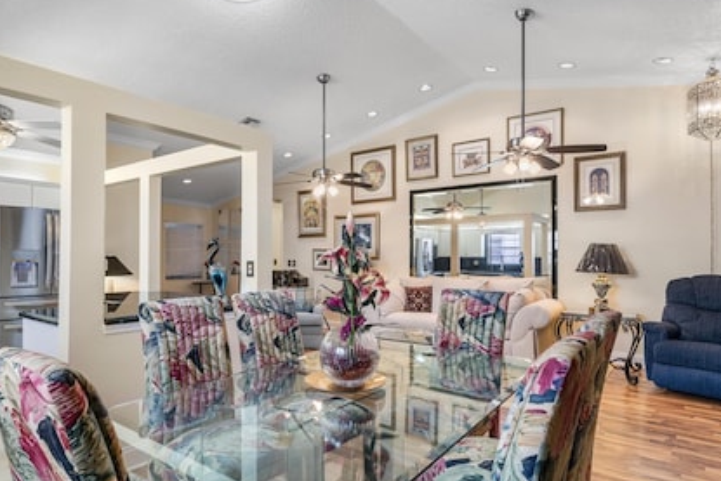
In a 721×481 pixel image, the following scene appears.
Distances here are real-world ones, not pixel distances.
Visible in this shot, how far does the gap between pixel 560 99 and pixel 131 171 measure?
16.0 ft

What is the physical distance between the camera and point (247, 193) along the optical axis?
11.9ft

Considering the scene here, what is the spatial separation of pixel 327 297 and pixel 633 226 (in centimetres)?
449

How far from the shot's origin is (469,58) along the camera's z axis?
5.02 meters

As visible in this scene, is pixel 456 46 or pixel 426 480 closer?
pixel 426 480

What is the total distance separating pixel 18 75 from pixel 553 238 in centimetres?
533

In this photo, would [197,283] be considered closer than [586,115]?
No

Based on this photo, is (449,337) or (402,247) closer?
(449,337)

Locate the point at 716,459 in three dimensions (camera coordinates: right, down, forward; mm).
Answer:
(2086, 1292, 2756)

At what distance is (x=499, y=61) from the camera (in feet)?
16.6

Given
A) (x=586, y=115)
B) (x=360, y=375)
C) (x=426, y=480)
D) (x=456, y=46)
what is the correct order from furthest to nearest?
(x=586, y=115)
(x=456, y=46)
(x=360, y=375)
(x=426, y=480)

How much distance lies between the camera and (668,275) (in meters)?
5.02

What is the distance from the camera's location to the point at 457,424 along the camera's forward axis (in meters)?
1.63

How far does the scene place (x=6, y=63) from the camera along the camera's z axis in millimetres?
2234

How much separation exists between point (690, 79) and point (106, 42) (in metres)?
5.47

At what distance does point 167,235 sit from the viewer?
891 centimetres

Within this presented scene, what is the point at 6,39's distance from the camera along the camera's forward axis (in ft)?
11.0

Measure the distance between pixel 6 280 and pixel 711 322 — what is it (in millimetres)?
6686

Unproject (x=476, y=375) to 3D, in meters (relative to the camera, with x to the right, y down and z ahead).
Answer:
(0.57, 0.67, 2.29)

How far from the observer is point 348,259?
1.92m

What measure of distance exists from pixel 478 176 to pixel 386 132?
1635 mm

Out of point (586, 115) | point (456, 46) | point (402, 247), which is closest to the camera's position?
point (456, 46)

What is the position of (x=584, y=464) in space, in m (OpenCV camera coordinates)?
(0.66, 0.66, 1.36)
